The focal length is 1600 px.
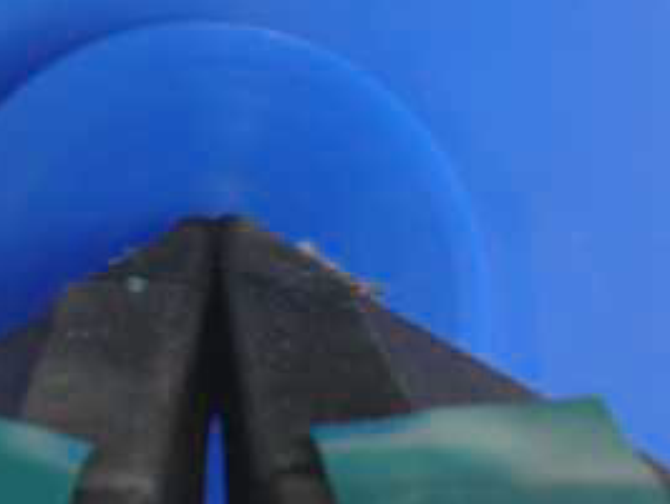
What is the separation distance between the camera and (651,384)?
16.7 cm

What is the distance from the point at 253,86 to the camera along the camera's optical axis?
0.524 feet

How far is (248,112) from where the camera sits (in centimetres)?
16.0

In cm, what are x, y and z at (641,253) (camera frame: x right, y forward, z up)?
(3.1, 16.7, 0.0)

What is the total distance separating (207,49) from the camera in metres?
0.159

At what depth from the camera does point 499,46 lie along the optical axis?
6.47 inches

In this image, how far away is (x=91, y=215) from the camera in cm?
15.8

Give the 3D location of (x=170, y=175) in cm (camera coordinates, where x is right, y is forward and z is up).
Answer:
(-1.6, 15.9, 0.8)

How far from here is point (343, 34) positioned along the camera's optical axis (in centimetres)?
16.2

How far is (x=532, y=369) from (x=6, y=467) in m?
0.092

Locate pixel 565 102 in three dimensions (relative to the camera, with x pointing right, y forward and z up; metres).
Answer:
(0.023, 0.165, 0.015)

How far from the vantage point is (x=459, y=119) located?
0.164 m

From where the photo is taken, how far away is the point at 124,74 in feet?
0.517
